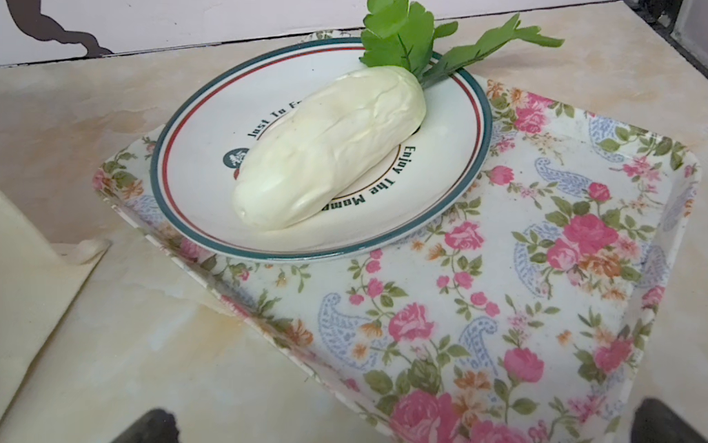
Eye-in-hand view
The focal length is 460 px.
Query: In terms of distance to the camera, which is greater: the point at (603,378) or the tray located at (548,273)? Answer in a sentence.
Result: That's the tray located at (548,273).
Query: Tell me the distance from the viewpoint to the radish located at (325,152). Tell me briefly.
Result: About 0.236 meters from the camera.
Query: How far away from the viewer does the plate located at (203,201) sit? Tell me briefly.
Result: Depth: 0.274 meters.
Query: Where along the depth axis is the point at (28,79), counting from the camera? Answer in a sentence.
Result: I'd say 0.420 meters.
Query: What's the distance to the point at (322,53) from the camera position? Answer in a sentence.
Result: The camera is 0.349 meters from the point at (322,53).
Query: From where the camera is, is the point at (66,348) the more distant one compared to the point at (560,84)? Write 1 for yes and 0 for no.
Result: 0
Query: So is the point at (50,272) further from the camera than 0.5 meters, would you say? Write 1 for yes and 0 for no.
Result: 0
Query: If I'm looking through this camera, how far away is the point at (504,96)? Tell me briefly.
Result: Approximately 0.306 meters.
